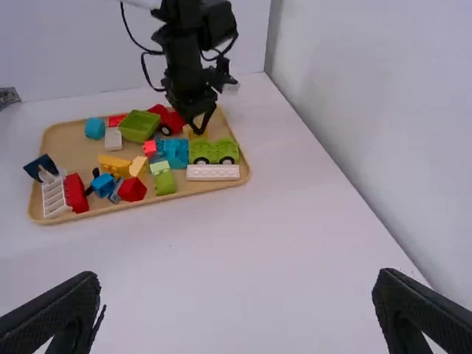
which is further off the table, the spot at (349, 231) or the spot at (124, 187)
the spot at (124, 187)
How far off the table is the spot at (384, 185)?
3.5cm
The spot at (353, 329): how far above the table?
0.0cm
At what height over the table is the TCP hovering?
30.4cm
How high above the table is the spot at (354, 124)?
7.9cm
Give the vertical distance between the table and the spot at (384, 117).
13.1cm
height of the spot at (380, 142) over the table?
9.1cm
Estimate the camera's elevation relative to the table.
39.7cm
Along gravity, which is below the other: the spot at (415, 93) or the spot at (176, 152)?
the spot at (176, 152)
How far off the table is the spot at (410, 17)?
27.0cm
